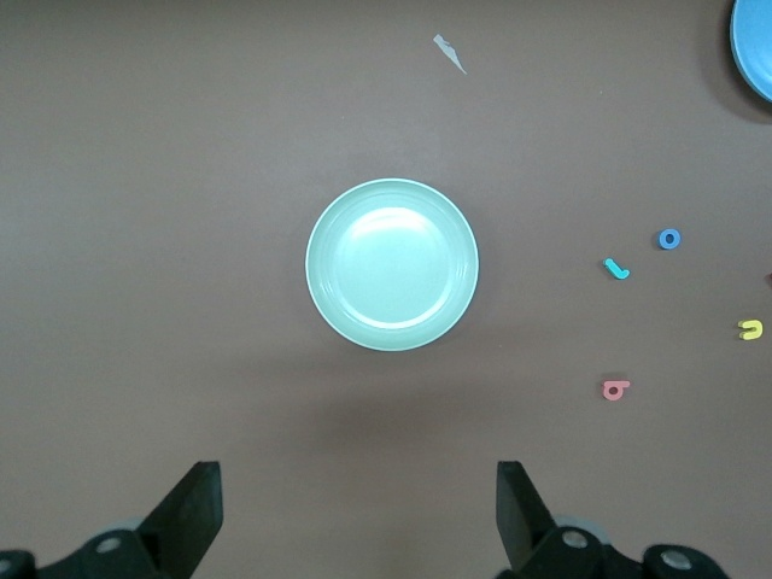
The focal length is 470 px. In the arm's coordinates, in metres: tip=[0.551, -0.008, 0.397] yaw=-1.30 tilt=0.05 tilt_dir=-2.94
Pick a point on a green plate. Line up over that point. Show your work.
Green plate: at (392, 264)
Going straight down, the gripper lands at: (382, 301)
Gap right in the picture ≈ 0.012 m
Gap up in the picture ≈ 0.043 m
Picture right, in the arm's axes = (cos(yaw), sin(yaw)) = (cos(-1.30), sin(-1.30)) = (0.267, -0.964)
Picture up, in the arm's axes = (-sin(yaw), cos(yaw)) = (0.964, 0.267)
Move = gap right × picture right + gap up × picture up = 0.012 × (0.267, -0.964) + 0.043 × (0.964, 0.267) = (0.045, 0.000) m
New position = tip + move = (0.551, -0.008) + (0.045, 0.000) = (0.596, -0.008) m
Length of the move = √(0.045² + 0.000²) = 0.045 m
Lined up already (within 0.02 m)? 0.045 ≥ 0.02, so no
